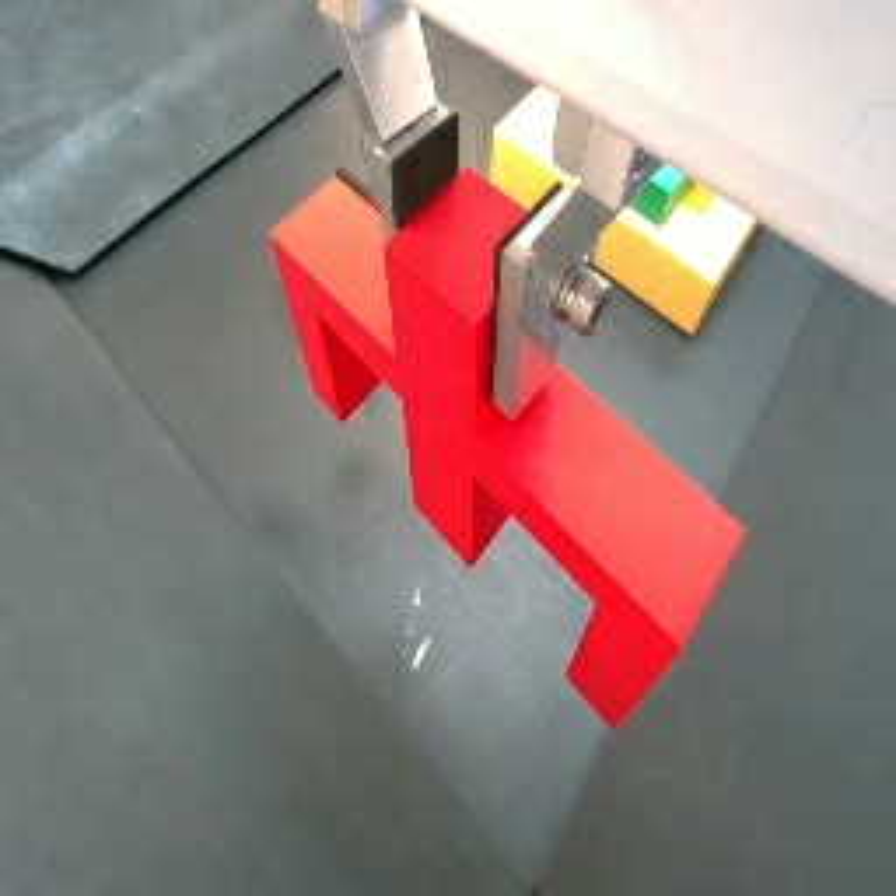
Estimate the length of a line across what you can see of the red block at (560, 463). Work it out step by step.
Actual size ≈ 15.2 cm
Edges: (322, 193), (697, 618)
Size in the image = √((697 - 322)² + (618 - 193)²) = 567 px
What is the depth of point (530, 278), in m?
0.109
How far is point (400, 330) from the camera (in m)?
0.144
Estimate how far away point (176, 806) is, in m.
0.298
